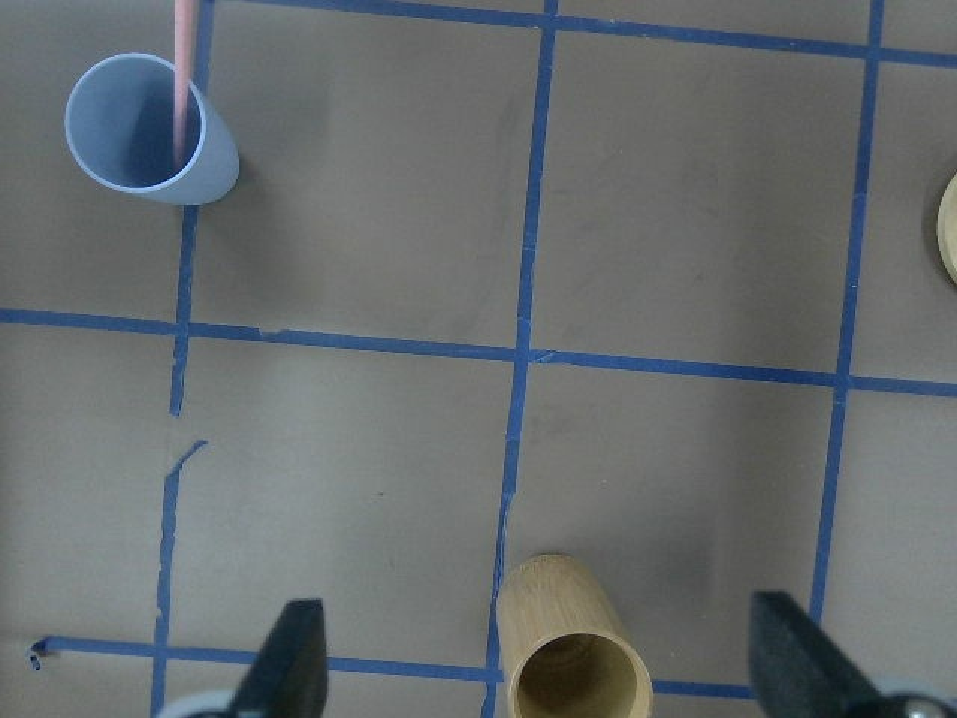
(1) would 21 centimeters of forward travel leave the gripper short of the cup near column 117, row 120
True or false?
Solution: True.
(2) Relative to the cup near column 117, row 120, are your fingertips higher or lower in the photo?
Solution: Lower.
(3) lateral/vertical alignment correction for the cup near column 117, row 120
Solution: 23.9 centimeters to the left / 18.1 centimeters up.
